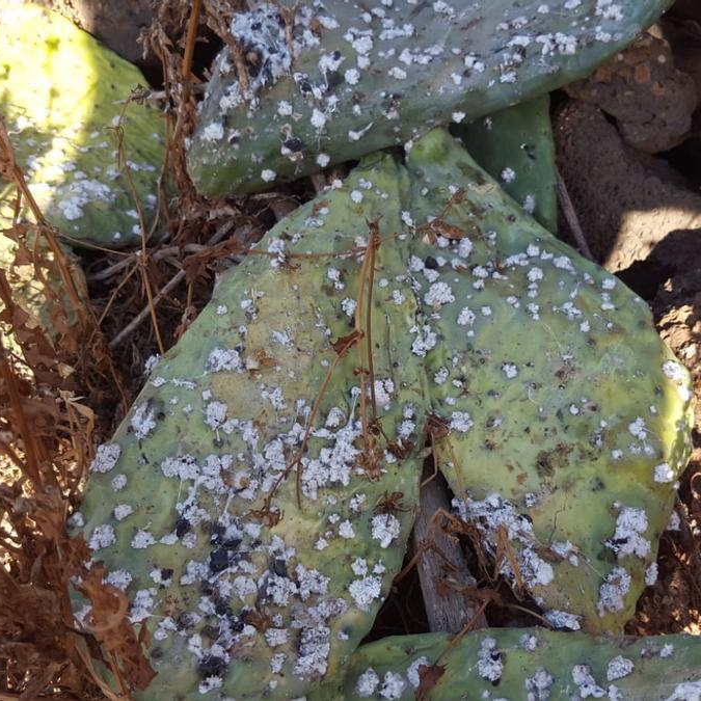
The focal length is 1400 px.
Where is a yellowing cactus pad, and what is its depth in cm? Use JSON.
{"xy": [577, 669], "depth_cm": 71.0}
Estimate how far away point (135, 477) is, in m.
0.750
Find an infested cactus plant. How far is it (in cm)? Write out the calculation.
Location: (355, 409)
Opposite edges: (81, 603), (640, 304)
Apparent span = √((640 - 81)² + (603 - 304)²) = 634 px
Actual span ≈ 35.1 cm
Depth = focal length · actual span / apparent span = 1400 · 35.1 / 634 = 77.5 cm
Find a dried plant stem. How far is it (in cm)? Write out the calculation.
Location: (441, 565)
Opposite edges: (425, 469), (456, 631)
Apparent span = √((456 - 425)² + (631 - 469)²) = 165 px
Actual span ≈ 9.3 cm
Depth = focal length · actual span / apparent span = 1400 · 9.3 / 165 = 78.9 cm
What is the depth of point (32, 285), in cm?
87.0
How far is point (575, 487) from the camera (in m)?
0.775
